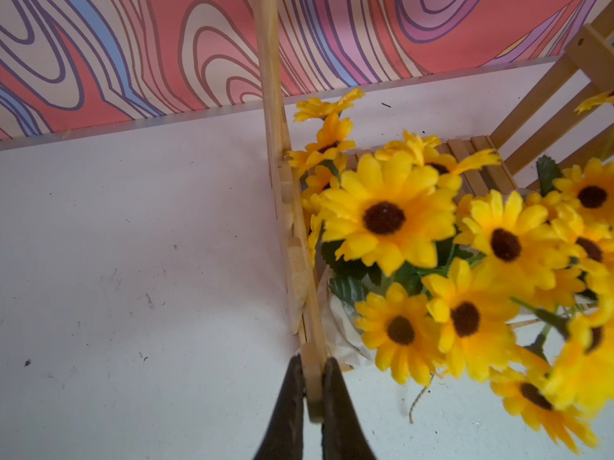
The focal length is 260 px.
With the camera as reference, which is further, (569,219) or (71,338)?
(71,338)

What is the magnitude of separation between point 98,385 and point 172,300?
0.260ft

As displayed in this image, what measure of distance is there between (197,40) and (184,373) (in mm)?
335

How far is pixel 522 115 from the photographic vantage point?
26.4cm

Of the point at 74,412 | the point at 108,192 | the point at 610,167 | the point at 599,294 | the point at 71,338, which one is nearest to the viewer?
the point at 599,294

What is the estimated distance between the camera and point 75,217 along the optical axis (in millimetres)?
276

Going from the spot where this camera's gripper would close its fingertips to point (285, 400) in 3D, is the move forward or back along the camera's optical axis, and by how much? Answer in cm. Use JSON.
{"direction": "back", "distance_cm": 2.2}

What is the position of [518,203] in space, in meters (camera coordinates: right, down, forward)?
(0.103, -0.012, 0.124)

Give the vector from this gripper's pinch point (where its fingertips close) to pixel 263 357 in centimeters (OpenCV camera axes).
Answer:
(-4.1, 5.8, 13.8)

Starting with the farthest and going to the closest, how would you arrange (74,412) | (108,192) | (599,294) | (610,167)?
(108,192)
(74,412)
(610,167)
(599,294)

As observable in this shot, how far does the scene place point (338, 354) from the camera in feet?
0.583

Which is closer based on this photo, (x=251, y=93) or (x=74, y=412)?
(x=74, y=412)

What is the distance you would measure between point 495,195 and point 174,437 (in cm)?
27.3

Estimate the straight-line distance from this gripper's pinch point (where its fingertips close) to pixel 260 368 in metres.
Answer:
0.155

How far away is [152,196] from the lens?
11.51 inches

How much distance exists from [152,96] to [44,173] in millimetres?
147

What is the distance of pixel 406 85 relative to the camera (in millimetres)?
410

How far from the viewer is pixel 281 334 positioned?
9.55 inches

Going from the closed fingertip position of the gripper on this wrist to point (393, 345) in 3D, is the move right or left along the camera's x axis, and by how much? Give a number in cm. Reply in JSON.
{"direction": "right", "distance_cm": 3.8}

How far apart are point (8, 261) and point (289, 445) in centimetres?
34.5

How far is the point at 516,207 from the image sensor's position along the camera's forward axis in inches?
4.84

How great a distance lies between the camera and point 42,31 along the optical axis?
0.255m

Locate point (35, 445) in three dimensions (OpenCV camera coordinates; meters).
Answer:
(-0.207, 0.154, 0.201)

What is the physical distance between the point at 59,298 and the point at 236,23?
327 millimetres

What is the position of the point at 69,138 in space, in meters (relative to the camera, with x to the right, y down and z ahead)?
(-0.303, -0.110, 0.331)

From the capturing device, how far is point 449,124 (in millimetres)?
369
